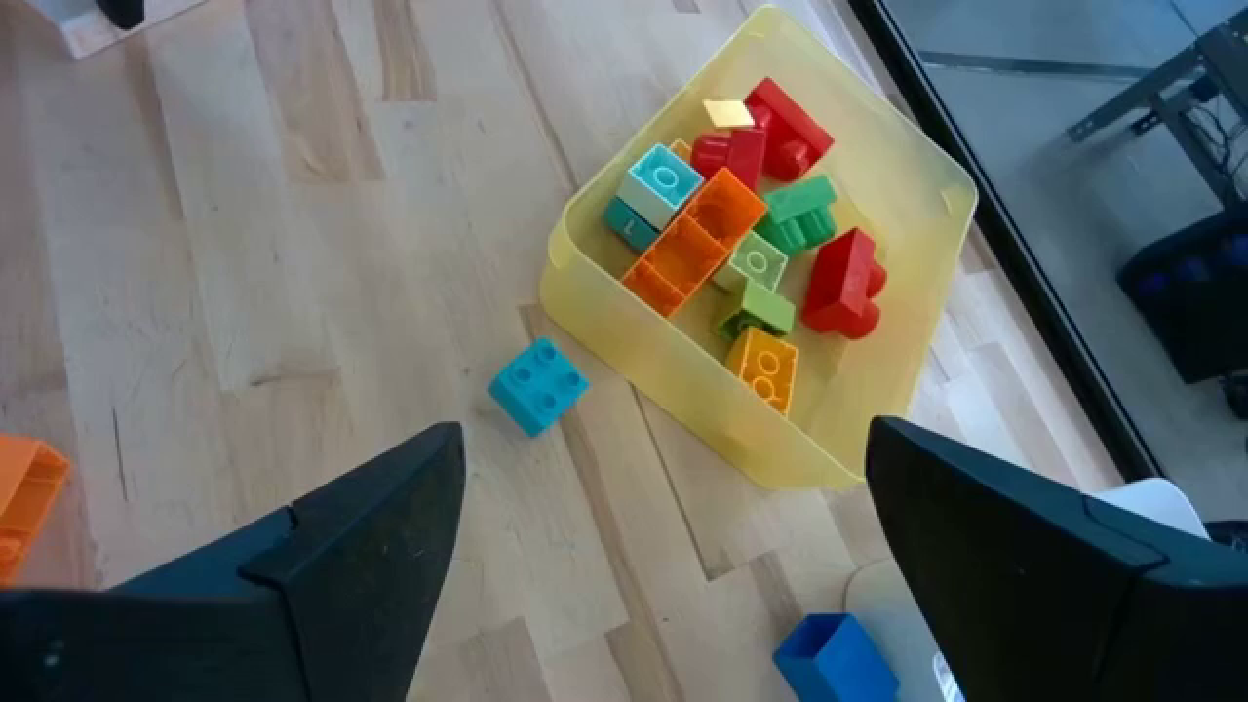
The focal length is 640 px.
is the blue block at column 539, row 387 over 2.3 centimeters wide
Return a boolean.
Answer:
true
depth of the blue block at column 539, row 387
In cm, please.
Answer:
roughly 28.4 centimeters
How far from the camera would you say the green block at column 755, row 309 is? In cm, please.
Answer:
roughly 33.7 centimeters
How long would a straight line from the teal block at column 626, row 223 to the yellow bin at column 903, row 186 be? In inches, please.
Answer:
roughly 8.5 inches
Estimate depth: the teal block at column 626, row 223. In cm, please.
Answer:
roughly 34.4 centimeters
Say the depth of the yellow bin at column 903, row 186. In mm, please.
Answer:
roughly 435 millimeters
